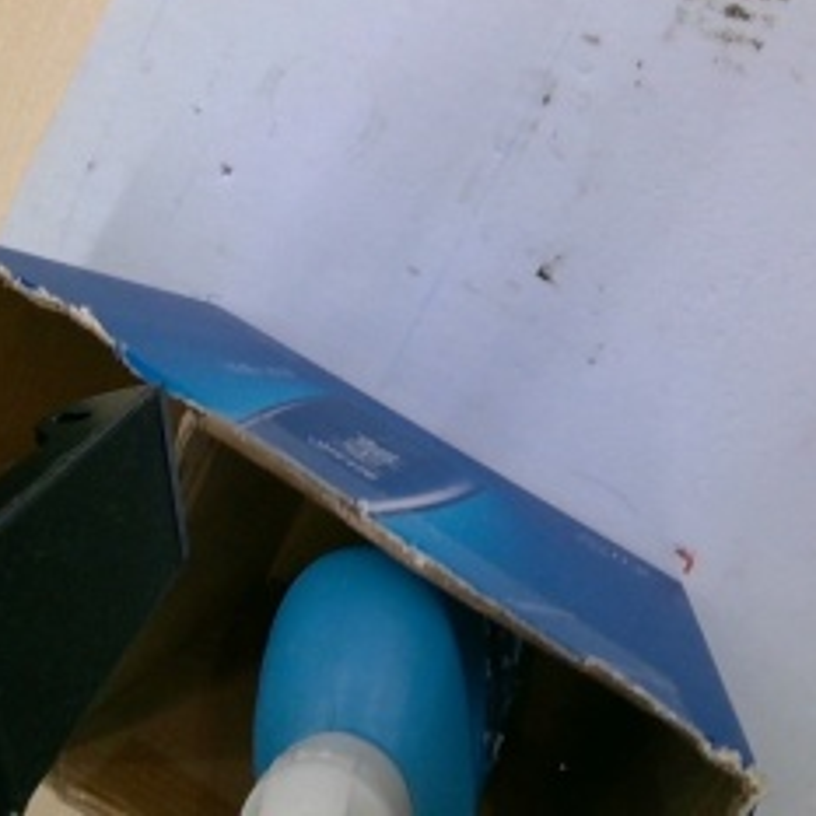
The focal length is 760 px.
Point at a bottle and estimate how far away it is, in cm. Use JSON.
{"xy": [365, 660], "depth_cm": 16.7}
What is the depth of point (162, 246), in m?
0.355
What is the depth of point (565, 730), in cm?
32.4
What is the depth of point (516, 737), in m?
0.326
